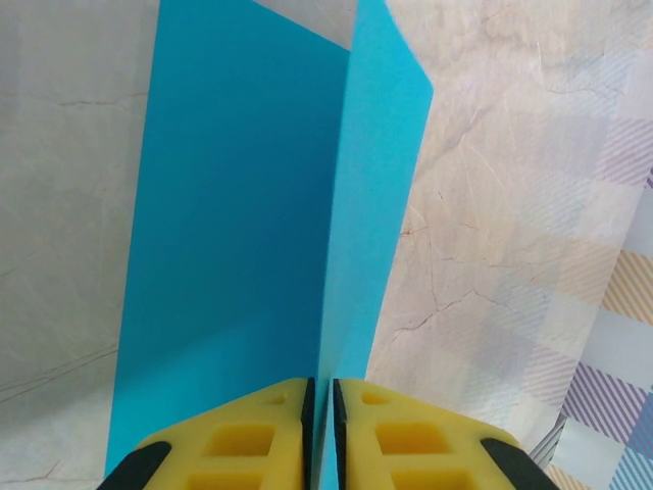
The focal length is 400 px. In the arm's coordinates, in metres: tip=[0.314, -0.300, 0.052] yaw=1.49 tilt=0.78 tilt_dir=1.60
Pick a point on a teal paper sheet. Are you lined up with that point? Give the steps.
Teal paper sheet: pixel (272, 191)
Going straight down, the gripper lands at: (247, 343)
Gap right in the picture ≈ 0.011 m
Gap up in the picture ≈ 0.042 m
Picture right, in the arm's axes = (cos(yaw), sin(yaw)) = (cos(1.49), sin(1.49)) = (0.081, 0.997)
Picture up, in the arm's axes = (-sin(yaw), cos(yaw)) = (-0.997, 0.081)
Move = gap right × picture right + gap up × picture up = 0.011 × (0.081, 0.997) + 0.042 × (-0.997, 0.081) = (-0.041, 0.014) m
Target = tip + move = (0.314, -0.300) + (-0.041, 0.014) = (0.273, -0.286) m
Distance to move = √((-0.041)² + 0.014²) = 0.043 m
Lined up (within 0.02 m)? 0.043 ≥ 0.02, so no
